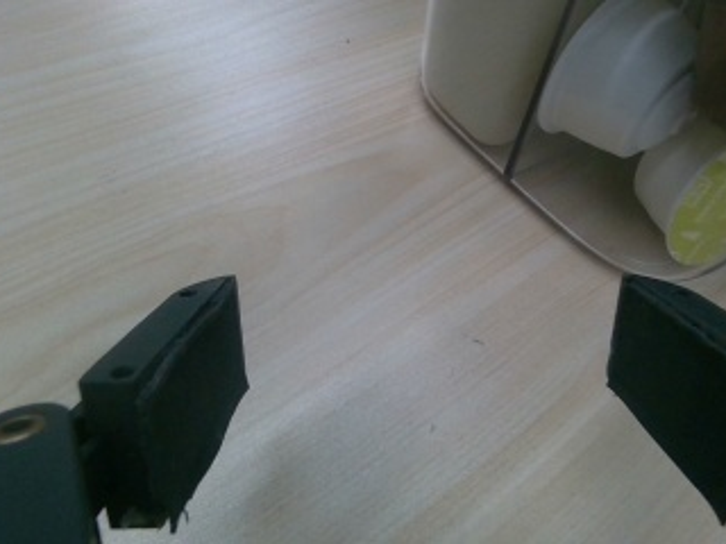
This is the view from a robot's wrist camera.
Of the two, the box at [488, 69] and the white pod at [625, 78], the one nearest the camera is the white pod.
